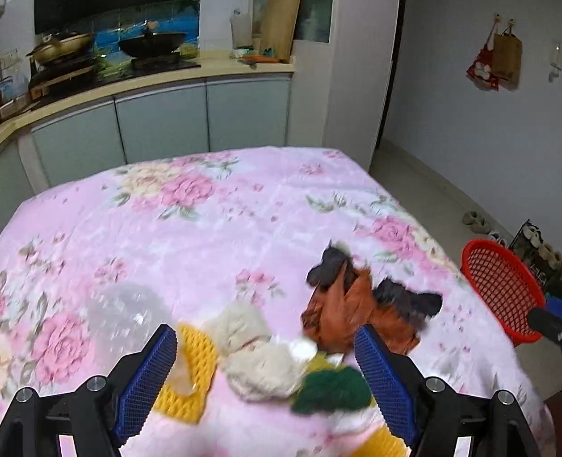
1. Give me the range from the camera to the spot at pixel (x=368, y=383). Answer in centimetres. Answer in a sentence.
The spot at pixel (x=368, y=383) appears at a camera distance of 9.0 centimeters.
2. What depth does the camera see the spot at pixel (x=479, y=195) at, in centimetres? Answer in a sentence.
Relative to the camera, the spot at pixel (x=479, y=195) sits at a depth of 171.0 centimeters.
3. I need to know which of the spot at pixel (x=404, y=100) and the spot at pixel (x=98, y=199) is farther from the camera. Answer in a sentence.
Depth comparison of the spot at pixel (x=404, y=100) and the spot at pixel (x=98, y=199): the farther is the spot at pixel (x=404, y=100).
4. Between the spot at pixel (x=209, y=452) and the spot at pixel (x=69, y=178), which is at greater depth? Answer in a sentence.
Comparing the spot at pixel (x=69, y=178) and the spot at pixel (x=209, y=452), the more distant object is the spot at pixel (x=69, y=178).
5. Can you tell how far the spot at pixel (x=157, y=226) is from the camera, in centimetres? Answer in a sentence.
Seen from the camera, the spot at pixel (x=157, y=226) lies at a depth of 32.2 centimeters.
